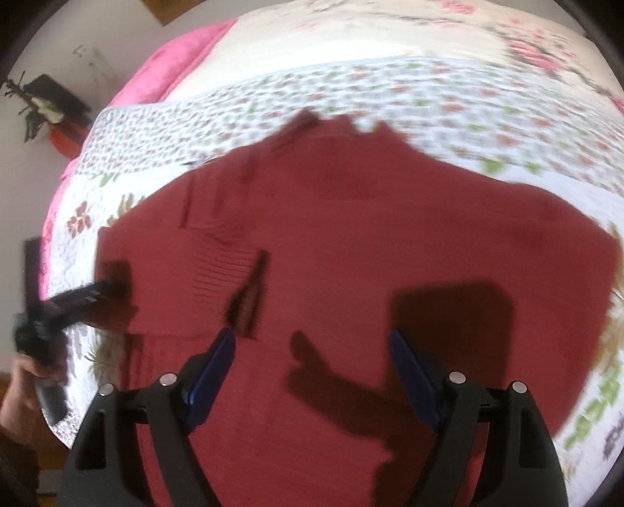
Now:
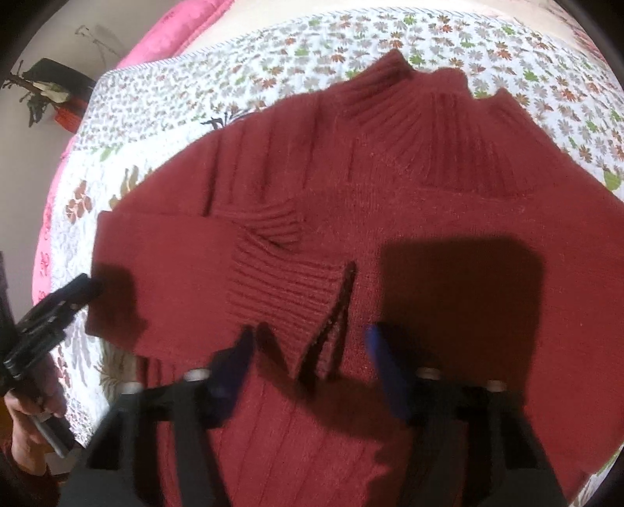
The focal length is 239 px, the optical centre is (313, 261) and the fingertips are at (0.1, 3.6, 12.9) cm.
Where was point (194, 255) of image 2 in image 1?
[173, 253]
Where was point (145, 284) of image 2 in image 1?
[136, 281]
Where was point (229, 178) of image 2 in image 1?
[198, 204]
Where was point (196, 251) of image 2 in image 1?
[175, 250]
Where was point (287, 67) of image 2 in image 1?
[240, 123]
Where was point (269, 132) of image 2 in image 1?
[225, 172]
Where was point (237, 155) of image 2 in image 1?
[204, 188]
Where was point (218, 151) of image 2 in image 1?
[192, 185]
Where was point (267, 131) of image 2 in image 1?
[224, 171]
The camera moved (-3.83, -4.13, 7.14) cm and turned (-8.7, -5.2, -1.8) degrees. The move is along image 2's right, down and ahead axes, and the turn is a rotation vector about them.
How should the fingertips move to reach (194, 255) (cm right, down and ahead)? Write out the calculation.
In image 1: (173, 253)
Lens distortion: large, but it mostly cancels out here
With the camera's turn undone = (173, 253) rotated by (8.7, 5.2, 1.8) degrees = (199, 213)
Shift in y = 213 - 255 = -42 px
Pixels from centre = 213 - 261 = -48 px
Depth = (focal length * move down - pixels from centre * move ahead) / shift = (239 * (-4.13) - (-48) * 7.14) / (-42) = (-987.07 - (-342.72)) / (-42) = -644.35 / (-42) = 15.3 cm
Right of the camera ≈ -8.4 cm
Down from the camera ≈ -0.4 cm
Offset = (right, down, depth) - fingertips = (-8.4, -0.4, 15.3) - (0.1, 3.6, 12.9) = (-8.5, -4.0, 2.4) cm
If I closed now, would that point be between the fingertips? no
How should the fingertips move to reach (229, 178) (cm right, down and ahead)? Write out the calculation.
In image 1: (198, 204)
Lens distortion: too large to triangulate
Depth by eye ≈ 14.7 cm
Right of the camera ≈ -5.7 cm
Down from the camera ≈ -5.6 cm
Offset = (right, down, depth) - fingertips = (-5.7, -5.6, 14.7) - (0.1, 3.6, 12.9) = (-5.8, -9.2, 1.8) cm
If I closed now, would that point be between the fingertips? no
